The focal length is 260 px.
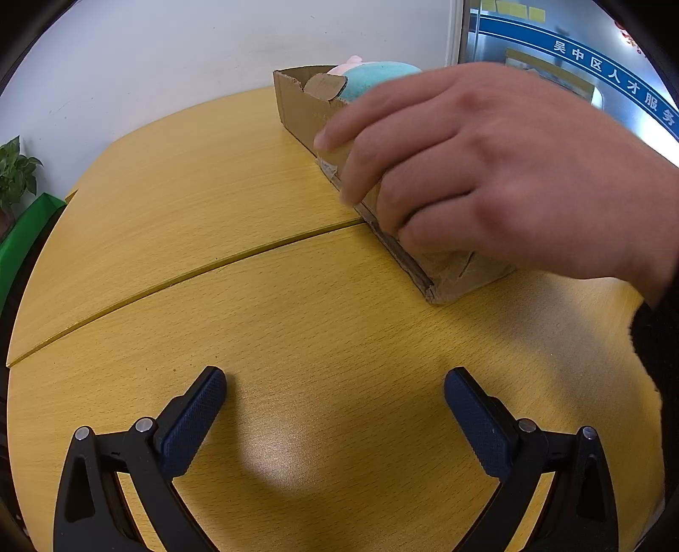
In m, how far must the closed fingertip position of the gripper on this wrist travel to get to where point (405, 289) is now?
0.06

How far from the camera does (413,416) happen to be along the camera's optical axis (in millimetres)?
104

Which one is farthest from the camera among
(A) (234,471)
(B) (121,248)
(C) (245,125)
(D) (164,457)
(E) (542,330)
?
(C) (245,125)

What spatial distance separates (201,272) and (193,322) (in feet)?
0.12

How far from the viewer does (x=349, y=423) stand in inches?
4.06

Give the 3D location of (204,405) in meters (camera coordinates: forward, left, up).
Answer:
(0.085, 0.051, -0.043)

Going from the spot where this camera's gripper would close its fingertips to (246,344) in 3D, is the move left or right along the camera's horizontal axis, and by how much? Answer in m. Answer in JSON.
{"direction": "left", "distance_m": 0.044}

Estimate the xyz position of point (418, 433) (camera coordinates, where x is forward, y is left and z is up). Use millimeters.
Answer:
(99, -36, -62)

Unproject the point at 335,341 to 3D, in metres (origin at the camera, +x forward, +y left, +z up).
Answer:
(0.126, 0.000, -0.024)

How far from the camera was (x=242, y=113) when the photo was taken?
15.42 inches

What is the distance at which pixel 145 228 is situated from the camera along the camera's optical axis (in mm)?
184

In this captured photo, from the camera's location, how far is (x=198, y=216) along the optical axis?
18.7cm

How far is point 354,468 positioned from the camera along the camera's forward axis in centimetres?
9.1

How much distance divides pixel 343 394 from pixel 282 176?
7.68 inches

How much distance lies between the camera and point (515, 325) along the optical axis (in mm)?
129

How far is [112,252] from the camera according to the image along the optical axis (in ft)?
0.55

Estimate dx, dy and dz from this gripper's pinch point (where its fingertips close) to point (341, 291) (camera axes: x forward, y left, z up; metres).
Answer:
(0.013, -0.004, 0.036)

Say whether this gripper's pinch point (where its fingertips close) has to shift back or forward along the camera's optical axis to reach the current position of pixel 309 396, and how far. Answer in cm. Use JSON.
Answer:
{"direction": "back", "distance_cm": 2.1}

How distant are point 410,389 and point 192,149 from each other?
0.38 meters

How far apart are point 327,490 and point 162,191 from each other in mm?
298

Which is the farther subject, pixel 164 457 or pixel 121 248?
pixel 121 248

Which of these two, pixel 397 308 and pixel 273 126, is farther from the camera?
pixel 273 126

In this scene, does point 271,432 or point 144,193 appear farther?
point 144,193

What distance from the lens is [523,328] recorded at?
12.8cm

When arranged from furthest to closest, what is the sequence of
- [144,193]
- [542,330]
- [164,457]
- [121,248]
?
[144,193]
[121,248]
[542,330]
[164,457]

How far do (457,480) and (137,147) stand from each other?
2.211 feet

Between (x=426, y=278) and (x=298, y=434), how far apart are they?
100 millimetres
